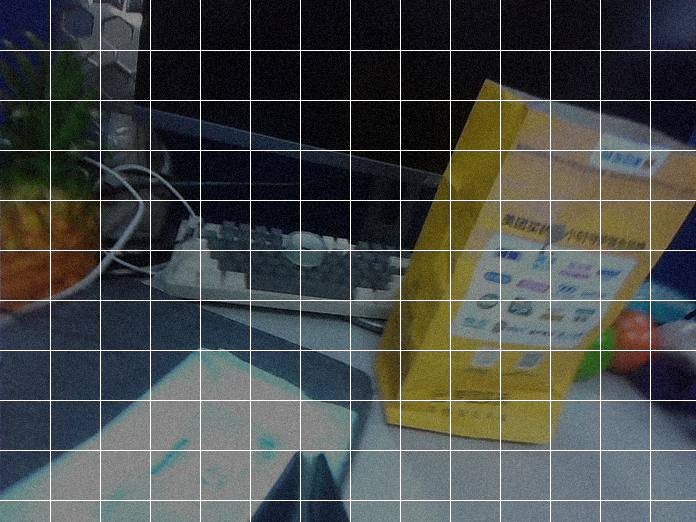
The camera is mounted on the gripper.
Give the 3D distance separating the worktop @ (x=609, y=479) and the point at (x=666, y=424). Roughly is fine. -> About 152 mm
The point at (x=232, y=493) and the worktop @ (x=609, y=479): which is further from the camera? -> The worktop @ (x=609, y=479)
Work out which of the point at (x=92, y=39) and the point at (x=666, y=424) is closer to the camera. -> The point at (x=92, y=39)
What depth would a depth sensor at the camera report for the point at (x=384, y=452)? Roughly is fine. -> About 383 mm
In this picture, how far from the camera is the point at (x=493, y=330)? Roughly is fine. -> About 362 mm
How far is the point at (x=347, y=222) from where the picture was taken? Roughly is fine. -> About 679 mm
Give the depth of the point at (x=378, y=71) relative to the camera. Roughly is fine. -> About 478 mm
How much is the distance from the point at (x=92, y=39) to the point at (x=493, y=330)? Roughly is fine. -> About 421 mm
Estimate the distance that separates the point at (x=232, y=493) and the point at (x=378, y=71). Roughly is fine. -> About 389 mm
